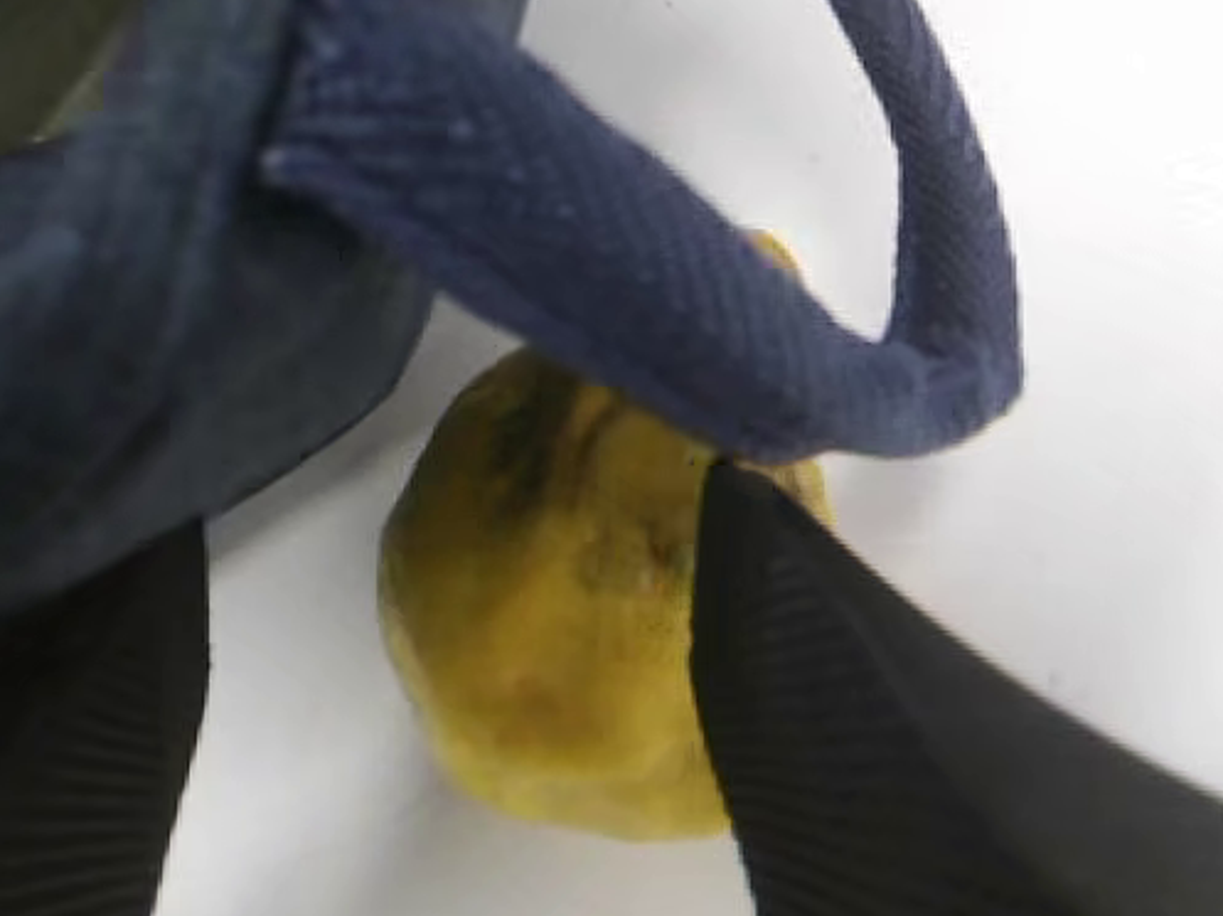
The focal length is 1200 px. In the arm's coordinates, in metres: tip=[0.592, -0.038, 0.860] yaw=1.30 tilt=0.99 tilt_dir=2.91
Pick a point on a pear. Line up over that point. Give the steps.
Pear: at (569, 606)
Spot straight below the gripper: (465, 671)
Error right in the picture ≈ 0.013 m
Error up in the picture ≈ 0.005 m
Picture right, in the arm's axes = (cos(yaw), sin(yaw)) = (cos(1.30), sin(1.30)) = (0.267, 0.964)
Picture up, in the arm's axes = (-sin(yaw), cos(yaw)) = (-0.964, 0.267)
Move = error right · picture right + error up · picture up = 0.013 · (0.267, 0.964) + 0.005 · (-0.964, 0.267) = (-0.001, 0.014) m
Target = tip + move = (0.592, -0.038) + (-0.001, 0.014) = (0.591, -0.024) m
Length of the move = √((-0.001)² + 0.014²) = 0.014 m
Already lined up (within 0.02 m)? 0.014 < 0.02, so yes
